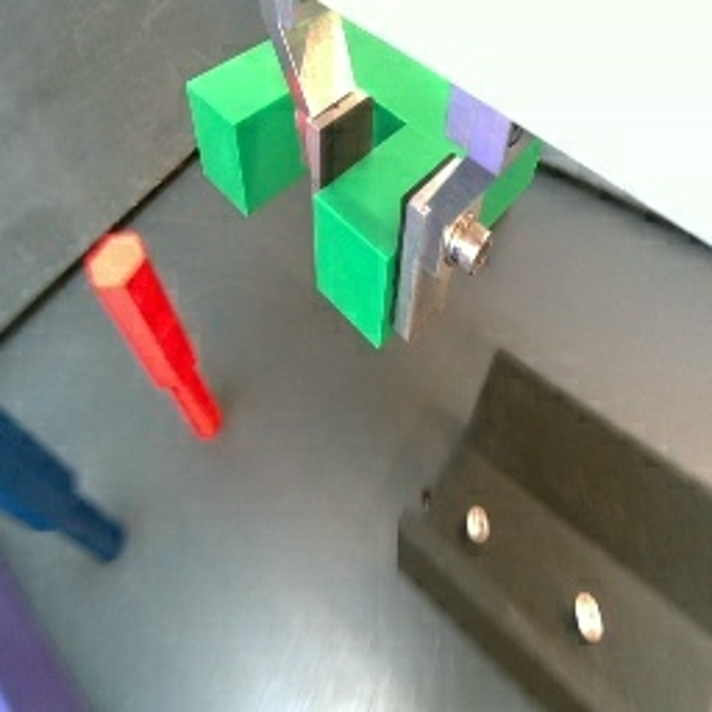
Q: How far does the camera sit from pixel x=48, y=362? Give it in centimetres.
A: 27.9 cm or so.
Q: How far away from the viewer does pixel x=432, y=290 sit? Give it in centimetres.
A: Estimated at 13.6 cm.
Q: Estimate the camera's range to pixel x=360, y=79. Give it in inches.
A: 7.1 in or so.
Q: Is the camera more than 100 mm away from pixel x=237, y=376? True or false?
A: true
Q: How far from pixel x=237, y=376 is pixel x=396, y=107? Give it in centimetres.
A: It's about 14.8 cm.
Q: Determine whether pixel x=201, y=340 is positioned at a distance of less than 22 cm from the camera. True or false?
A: false
